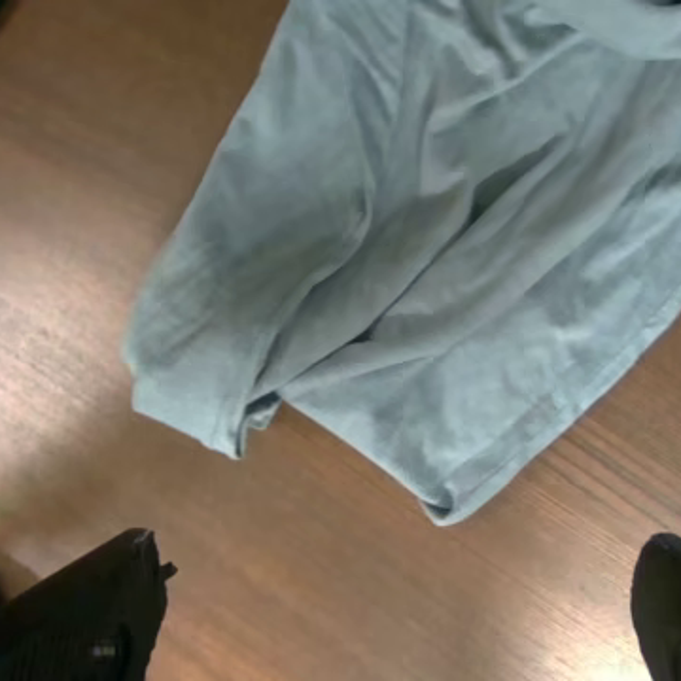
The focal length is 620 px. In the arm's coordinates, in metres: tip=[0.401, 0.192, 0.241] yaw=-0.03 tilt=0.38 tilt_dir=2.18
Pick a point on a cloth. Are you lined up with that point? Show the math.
Cloth: pixel (502, 163)
Going straight down, the gripper lands at: (506, 350)
Gap right in the picture ≈ -0.005 m
Gap up in the picture ≈ 0.099 m
Picture right, in the arm's axes = (cos(yaw), sin(yaw)) = (cos(-0.03), sin(-0.03)) = (1.000, -0.030)
Picture up, in the arm's axes = (-sin(yaw), cos(yaw)) = (0.030, 1.000)
Move = gap right · picture right + gap up · picture up = -0.005 · (1.000, -0.030) + 0.099 · (0.030, 1.000) = (-0.002, 0.099) m
Target = tip + move = (0.401, 0.192) + (-0.002, 0.099) = (0.399, 0.291) m
Length of the move = √((-0.002)² + 0.099²) = 0.099 m
Lined up (within 0.02 m)? 0.099 ≥ 0.02, so no
